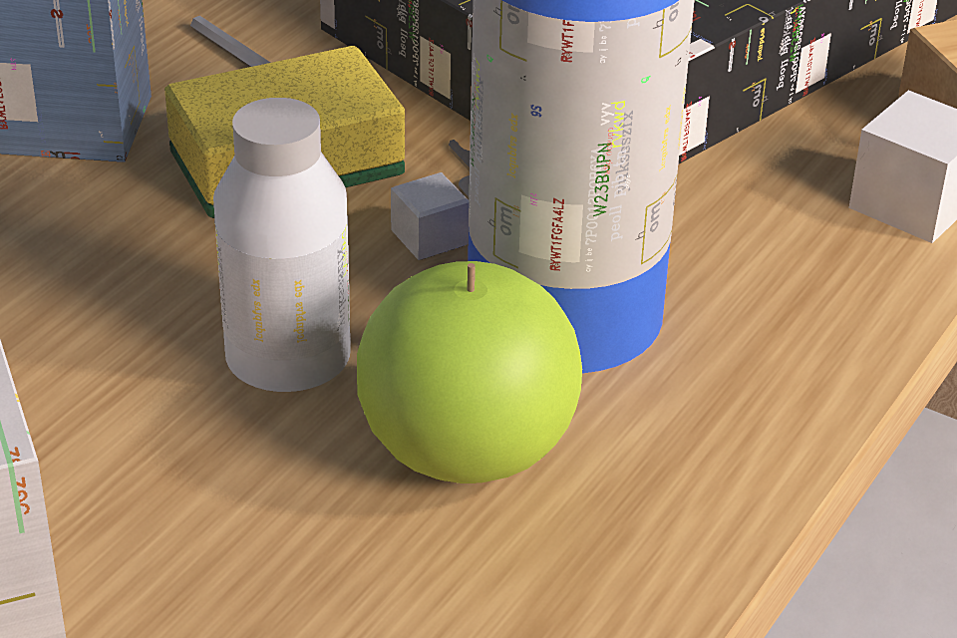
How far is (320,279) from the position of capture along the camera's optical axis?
71.2cm

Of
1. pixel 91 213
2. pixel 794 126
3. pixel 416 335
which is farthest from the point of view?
pixel 794 126

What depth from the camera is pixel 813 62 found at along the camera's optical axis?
2.933 ft

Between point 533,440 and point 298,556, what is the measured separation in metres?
0.088

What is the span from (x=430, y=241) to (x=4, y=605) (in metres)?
0.253

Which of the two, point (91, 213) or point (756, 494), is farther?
point (91, 213)

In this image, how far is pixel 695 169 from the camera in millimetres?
856

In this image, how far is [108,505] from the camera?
68.9 cm

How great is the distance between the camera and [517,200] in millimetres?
708

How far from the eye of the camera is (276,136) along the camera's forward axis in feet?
2.245

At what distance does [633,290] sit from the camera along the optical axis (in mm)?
734

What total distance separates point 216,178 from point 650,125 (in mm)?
204

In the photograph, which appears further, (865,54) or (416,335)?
(865,54)

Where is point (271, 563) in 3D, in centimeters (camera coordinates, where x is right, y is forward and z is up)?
(-6.9, 66.9, -8.2)

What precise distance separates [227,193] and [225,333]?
6.3 cm

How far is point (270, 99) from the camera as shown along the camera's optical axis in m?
0.703

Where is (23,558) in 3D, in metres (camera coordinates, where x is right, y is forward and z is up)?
(-0.137, 0.604, -0.072)

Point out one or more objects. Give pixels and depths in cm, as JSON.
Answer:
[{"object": "block", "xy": [430, 215], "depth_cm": 78.9}, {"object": "cube", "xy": [909, 167], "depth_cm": 80.7}]
